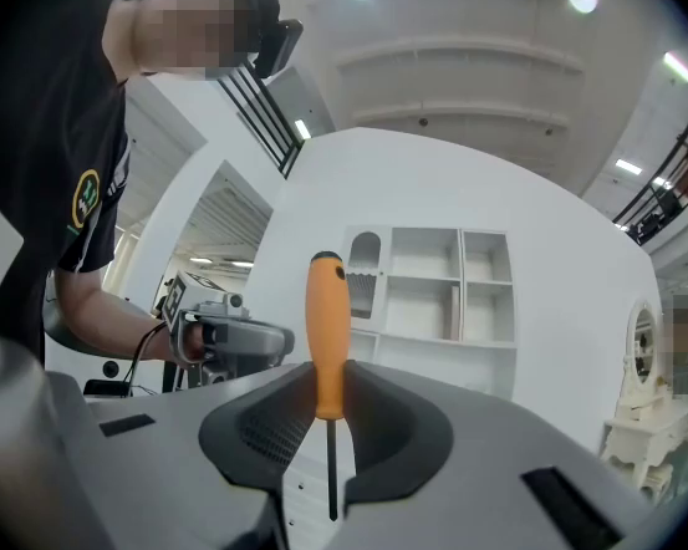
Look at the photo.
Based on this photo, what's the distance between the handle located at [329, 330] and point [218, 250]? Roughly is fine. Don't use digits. sixteen feet
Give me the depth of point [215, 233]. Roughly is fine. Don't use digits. eleven feet
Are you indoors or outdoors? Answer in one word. Indoors
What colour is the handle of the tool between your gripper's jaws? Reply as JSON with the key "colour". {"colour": "orange"}
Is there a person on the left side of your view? Yes, a person in a dark shirt is on the left.
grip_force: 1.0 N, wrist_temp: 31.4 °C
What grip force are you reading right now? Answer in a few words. 1.0 N
